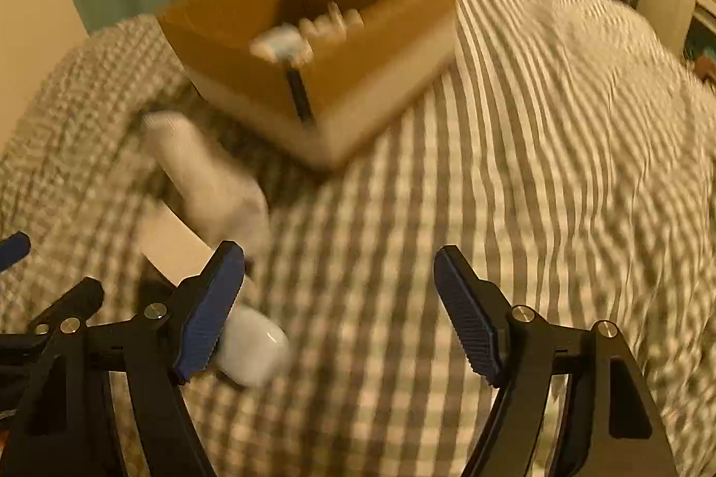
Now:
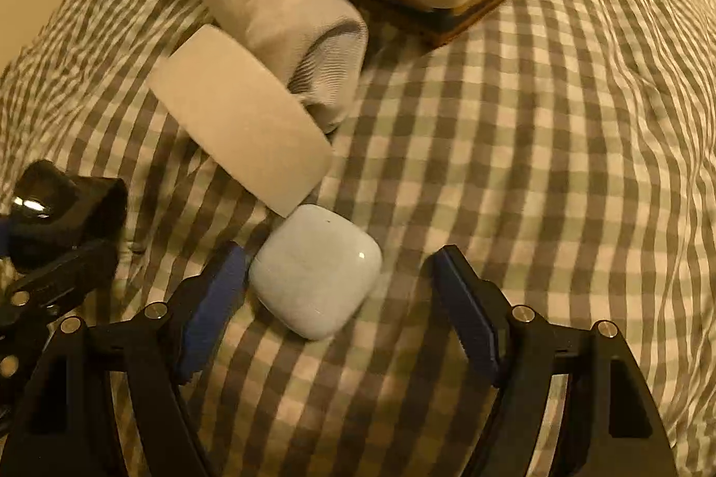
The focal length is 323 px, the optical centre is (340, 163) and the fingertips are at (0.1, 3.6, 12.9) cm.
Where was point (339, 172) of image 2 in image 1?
[260, 285]
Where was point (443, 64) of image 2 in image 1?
[326, 203]
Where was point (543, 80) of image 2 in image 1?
[401, 209]
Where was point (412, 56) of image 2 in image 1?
[307, 193]
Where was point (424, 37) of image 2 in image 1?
[316, 177]
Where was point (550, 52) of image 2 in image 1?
[411, 182]
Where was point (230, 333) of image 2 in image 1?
[200, 387]
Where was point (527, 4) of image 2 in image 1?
[402, 132]
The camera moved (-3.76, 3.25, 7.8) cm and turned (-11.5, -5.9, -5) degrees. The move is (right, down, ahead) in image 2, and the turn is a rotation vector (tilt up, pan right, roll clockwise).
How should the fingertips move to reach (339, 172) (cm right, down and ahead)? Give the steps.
In image 1: (260, 285)
Lens distortion: too large to triangulate
Estimated depth: about 14.0 cm
Right of the camera = (x - centre x) * depth / focal length = (339 - 340) * 14.0 / 323 = 0.0 cm
Down from the camera = (y - centre y) * depth / focal length = (172 - 163) * 14.0 / 323 = 0.4 cm
Offset = (right, down, depth) - fingertips = (0.0, 0.4, 14.0) - (0.1, 3.6, 12.9) = (-0.1, -3.2, 1.1) cm
Between the fingers? no
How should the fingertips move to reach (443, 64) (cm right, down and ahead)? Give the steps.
In image 1: (326, 203)
Lens distortion: too large to triangulate
Estimated depth: about 14.8 cm
Right of the camera: about 5.1 cm
Down from the camera: about -4.9 cm
Offset = (right, down, depth) - fingertips = (5.1, -4.9, 14.8) - (0.1, 3.6, 12.9) = (5.0, -8.5, 1.9) cm
Between the fingers? no
